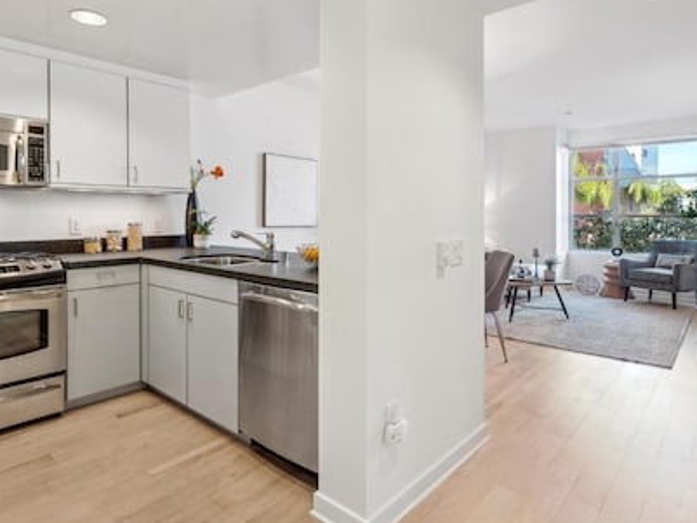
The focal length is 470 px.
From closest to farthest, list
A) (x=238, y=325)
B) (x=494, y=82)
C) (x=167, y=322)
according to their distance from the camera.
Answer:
(x=238, y=325) → (x=167, y=322) → (x=494, y=82)

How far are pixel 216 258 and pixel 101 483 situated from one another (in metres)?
1.39

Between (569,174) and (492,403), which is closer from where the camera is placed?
(492,403)

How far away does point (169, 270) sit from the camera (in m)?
2.92

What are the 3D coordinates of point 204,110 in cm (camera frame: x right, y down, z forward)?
(-129, -135, 403)

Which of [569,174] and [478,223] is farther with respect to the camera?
[569,174]

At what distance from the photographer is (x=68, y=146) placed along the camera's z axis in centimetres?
300

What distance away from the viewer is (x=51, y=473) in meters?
2.25

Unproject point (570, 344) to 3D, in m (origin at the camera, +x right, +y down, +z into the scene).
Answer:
(2.01, 0.74, 4.44)

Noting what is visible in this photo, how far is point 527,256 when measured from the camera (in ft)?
25.7

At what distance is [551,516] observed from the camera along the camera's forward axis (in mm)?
2001

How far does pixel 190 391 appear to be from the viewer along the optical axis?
2.80m

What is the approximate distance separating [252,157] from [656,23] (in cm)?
342

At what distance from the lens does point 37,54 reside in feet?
9.29

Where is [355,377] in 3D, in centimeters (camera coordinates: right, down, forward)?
(2, 43, 182)

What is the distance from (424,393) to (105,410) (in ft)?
6.64

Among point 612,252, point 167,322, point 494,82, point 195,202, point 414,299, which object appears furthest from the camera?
point 612,252

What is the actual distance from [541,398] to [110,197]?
3.41 m

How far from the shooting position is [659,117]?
6.61 metres

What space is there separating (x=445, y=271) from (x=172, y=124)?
2.55 meters

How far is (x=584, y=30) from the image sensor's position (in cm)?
342

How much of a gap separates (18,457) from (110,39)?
2.40m
